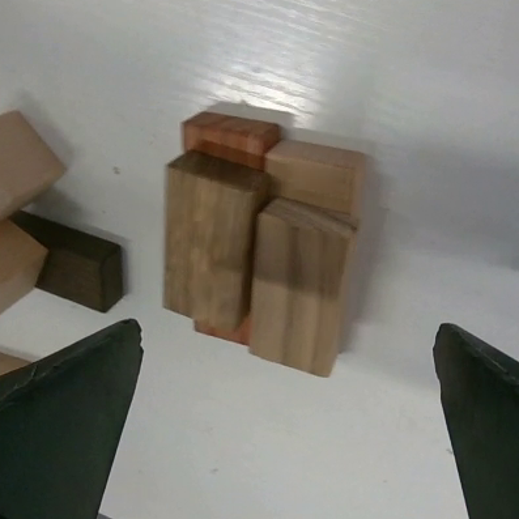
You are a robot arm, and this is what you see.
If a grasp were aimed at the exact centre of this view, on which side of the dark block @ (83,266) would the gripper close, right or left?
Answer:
right
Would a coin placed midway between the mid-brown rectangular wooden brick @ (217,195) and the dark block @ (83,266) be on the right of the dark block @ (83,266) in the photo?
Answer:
yes
